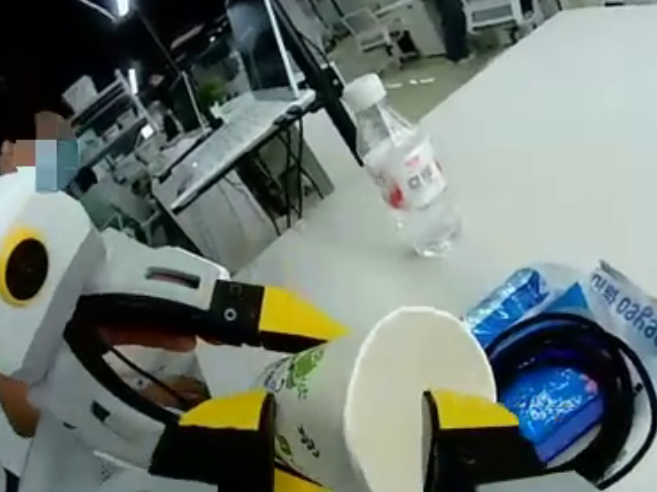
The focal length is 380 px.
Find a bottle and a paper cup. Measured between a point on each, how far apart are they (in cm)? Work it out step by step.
Bottle: pixel (397, 153), depth ≈ 29.2 cm
Paper cup: pixel (349, 395), depth ≈ 8.8 cm
Gap across the image ≈ 11.0 cm
Depth gap = 29.2 - 8.8 = 20.4 cm
Straight-line distance = √(gap across the image² + depth gap²) = √(11.0² + 20.4²) = 23.2 cm
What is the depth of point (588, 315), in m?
0.186
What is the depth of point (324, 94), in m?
0.650
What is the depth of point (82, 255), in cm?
12.5
